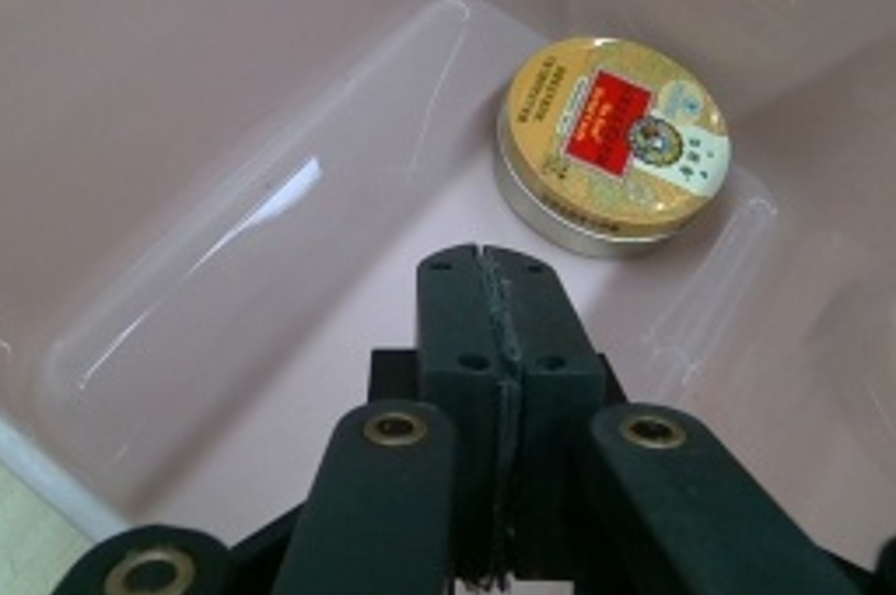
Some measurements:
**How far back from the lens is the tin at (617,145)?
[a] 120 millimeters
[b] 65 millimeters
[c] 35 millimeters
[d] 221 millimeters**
[d]

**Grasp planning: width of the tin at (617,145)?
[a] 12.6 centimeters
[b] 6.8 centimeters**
[b]

